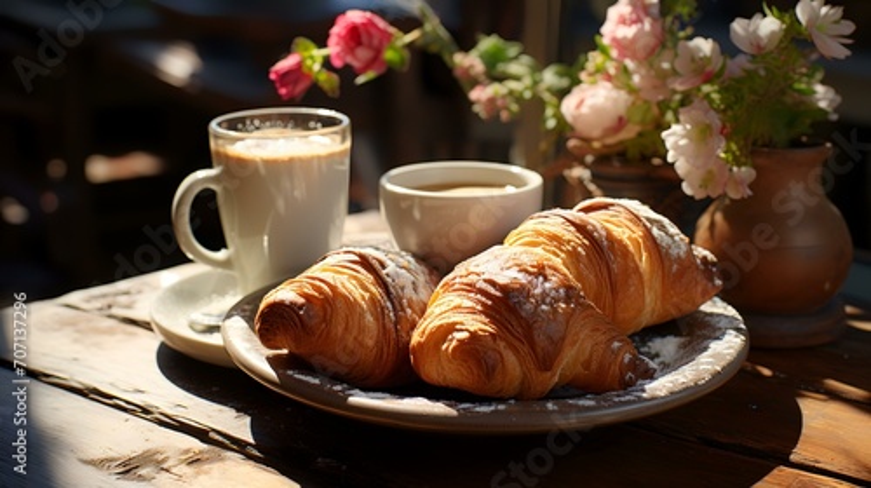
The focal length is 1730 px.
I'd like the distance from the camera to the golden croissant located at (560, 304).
0.82 m
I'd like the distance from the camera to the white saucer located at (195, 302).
1.01 m
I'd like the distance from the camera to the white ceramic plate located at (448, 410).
0.79 m
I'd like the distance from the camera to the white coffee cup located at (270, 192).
1.00 m
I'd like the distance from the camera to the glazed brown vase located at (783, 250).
0.97 m
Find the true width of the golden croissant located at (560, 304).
0.09 m
